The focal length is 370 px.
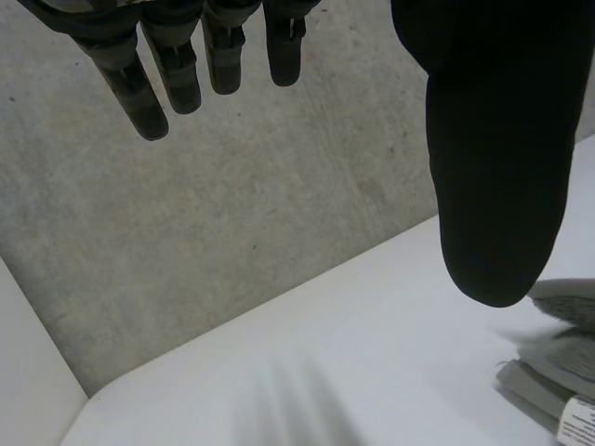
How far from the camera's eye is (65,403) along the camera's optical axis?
53.9 cm

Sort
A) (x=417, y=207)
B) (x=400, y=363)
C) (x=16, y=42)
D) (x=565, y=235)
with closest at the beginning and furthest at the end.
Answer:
1. (x=400, y=363)
2. (x=565, y=235)
3. (x=16, y=42)
4. (x=417, y=207)

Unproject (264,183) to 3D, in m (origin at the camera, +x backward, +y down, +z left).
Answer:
(-0.642, -0.075, 0.059)

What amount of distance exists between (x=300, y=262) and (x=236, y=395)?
293 mm

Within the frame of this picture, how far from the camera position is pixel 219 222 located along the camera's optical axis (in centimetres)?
63.2

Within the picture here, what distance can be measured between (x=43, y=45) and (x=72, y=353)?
48.9 centimetres

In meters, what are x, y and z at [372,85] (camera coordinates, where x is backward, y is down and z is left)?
(-0.667, -0.259, -0.136)

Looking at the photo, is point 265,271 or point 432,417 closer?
point 432,417

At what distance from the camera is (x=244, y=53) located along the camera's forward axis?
61.6cm

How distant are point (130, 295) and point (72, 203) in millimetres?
176

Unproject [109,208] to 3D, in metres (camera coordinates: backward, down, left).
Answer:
(-0.593, -0.029, 0.309)

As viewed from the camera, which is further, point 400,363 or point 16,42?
point 16,42

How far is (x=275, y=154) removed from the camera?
64.1 cm

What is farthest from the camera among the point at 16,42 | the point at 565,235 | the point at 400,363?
the point at 16,42

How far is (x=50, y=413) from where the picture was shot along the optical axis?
50.1 centimetres

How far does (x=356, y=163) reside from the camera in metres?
0.674

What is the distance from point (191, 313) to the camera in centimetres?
63.6

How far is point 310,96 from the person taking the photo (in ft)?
2.116

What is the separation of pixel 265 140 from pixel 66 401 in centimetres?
51.3

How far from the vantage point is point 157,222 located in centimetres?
61.1

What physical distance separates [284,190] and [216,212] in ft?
0.414

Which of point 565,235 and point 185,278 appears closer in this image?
point 565,235

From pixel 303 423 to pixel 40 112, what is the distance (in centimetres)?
58.4
